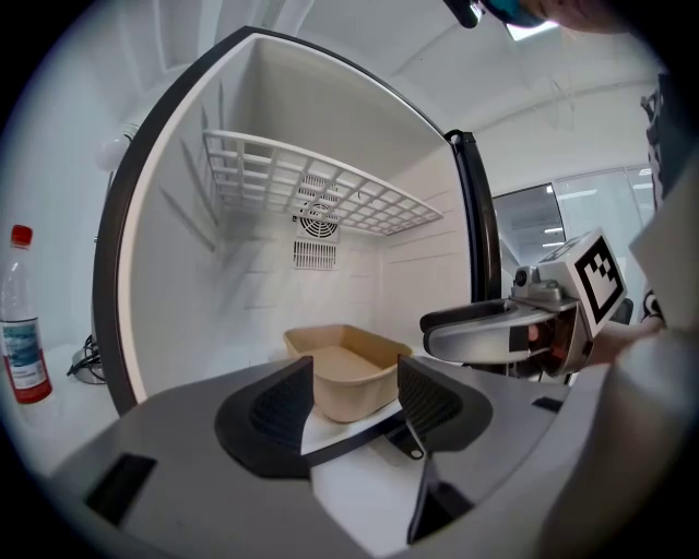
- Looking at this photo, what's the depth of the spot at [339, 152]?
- 29.1 cm
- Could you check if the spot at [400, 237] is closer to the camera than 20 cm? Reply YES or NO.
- NO
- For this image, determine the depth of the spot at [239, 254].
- 24.3 cm
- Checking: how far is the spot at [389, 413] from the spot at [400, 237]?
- 33.2 cm
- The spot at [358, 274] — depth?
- 37.7 cm
